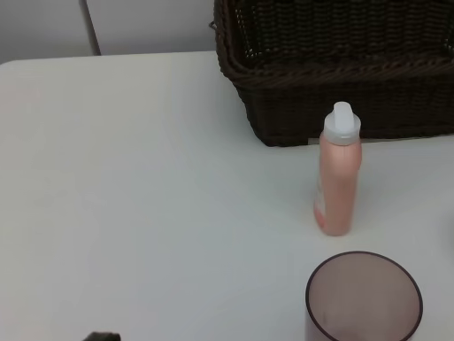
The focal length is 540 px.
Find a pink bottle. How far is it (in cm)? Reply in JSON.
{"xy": [340, 143], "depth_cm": 40.8}
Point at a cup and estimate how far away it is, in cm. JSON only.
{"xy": [364, 300], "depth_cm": 37.0}
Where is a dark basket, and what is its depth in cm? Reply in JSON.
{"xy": [423, 68], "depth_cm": 46.5}
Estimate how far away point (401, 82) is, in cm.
47.7
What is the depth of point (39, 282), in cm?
43.8
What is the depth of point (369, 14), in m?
0.605
